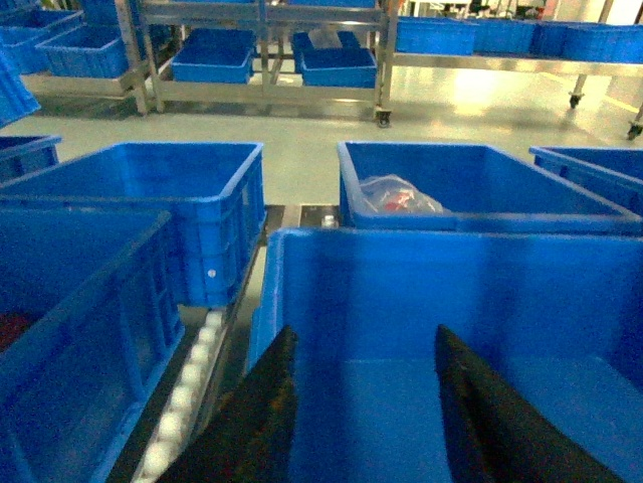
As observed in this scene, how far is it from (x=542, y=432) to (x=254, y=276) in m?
0.709

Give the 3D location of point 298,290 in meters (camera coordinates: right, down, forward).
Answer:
(-0.032, 0.042, 0.414)

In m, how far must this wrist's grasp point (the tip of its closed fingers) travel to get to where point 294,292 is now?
0.317

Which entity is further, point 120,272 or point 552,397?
point 552,397

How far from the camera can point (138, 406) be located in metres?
0.391

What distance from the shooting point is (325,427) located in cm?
38.7

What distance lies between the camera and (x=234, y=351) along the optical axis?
547mm

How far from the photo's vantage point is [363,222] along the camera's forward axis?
46.6 cm

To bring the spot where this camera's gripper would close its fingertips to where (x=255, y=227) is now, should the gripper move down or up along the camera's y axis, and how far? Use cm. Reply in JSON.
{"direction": "up", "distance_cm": 6.5}

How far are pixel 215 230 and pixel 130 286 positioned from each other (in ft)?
0.521

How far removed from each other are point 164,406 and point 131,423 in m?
0.069

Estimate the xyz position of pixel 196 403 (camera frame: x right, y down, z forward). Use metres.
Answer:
(-0.144, 0.165, 0.431)

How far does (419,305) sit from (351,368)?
103 millimetres

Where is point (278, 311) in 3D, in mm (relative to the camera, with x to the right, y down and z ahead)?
(-36, 43, 278)

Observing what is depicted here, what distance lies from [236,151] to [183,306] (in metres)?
0.412

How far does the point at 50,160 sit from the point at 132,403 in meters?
0.683

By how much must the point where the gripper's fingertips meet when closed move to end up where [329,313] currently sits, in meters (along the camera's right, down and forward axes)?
(-0.010, 0.045, 0.330)

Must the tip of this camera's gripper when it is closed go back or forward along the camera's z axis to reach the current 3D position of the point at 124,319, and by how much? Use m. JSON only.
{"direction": "forward", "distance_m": 0.262}

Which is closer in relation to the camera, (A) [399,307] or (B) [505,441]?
(B) [505,441]

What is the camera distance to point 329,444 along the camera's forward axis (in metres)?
0.374

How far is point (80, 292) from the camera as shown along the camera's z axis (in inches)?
11.90

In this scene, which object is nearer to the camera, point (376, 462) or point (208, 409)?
point (376, 462)

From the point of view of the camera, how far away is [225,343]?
0.533 m

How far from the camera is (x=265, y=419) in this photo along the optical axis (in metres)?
0.076

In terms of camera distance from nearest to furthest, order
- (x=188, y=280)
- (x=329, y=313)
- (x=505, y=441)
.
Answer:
(x=505, y=441), (x=329, y=313), (x=188, y=280)

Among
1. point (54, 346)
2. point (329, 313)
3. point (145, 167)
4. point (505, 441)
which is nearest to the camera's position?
point (505, 441)

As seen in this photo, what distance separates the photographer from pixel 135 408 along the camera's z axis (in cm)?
38.8
